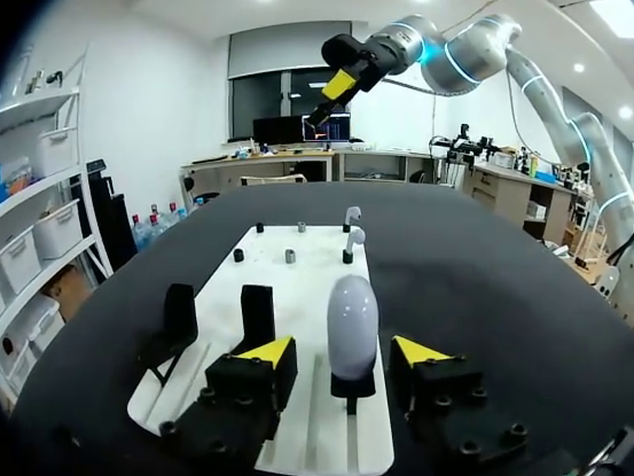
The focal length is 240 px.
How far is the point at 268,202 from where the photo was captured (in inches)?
19.71

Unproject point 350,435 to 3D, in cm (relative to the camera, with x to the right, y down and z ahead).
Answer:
(1.4, 9.7, 8.9)

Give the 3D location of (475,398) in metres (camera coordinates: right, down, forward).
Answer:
(0.051, 0.054, 0.054)

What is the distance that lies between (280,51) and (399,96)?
63.42 inches

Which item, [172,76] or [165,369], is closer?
[165,369]

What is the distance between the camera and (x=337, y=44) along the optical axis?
0.286 m

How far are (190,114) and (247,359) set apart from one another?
10.173 feet

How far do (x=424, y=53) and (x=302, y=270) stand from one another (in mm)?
459

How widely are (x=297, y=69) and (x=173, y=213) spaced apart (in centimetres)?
225.3

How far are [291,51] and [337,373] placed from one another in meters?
3.318

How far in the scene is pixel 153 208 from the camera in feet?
5.745

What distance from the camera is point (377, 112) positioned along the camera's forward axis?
251.3 cm

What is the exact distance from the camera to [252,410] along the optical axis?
6.1cm

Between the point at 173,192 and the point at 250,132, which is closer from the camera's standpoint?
the point at 173,192

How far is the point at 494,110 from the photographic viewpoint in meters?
2.130

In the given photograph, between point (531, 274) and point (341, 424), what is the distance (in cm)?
28.0

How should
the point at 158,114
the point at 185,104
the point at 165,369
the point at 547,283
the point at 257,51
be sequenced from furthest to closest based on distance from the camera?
the point at 257,51
the point at 185,104
the point at 158,114
the point at 547,283
the point at 165,369

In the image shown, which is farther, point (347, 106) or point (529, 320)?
point (347, 106)

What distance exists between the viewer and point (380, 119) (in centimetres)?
253.7

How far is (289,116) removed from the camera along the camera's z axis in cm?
240.2

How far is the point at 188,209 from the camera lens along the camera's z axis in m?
2.453

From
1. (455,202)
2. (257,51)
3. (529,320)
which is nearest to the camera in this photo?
(529,320)

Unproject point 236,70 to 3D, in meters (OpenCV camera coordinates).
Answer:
(-1.124, -2.212, 2.517)
